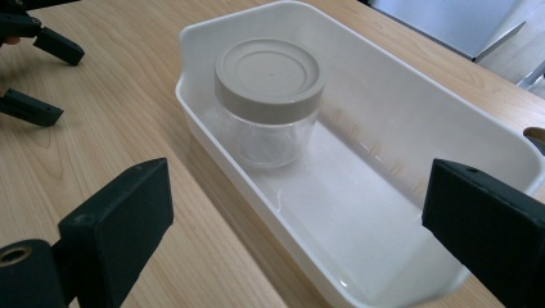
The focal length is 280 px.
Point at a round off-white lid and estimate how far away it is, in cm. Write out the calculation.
Pixel: (269, 72)
Endpoints: (216, 81), (324, 81)
Size in pixels = 324 − 216 = 108 px
Physical size ≈ 7.2 cm
Distance from the camera = focal length × physical size / size in pixels = 280 × 7.2 / 108 = 18.7 cm
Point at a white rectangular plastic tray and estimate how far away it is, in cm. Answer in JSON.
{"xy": [337, 203], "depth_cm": 23.5}
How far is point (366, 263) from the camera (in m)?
0.206
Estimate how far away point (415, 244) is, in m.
0.218
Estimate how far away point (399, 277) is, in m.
0.200
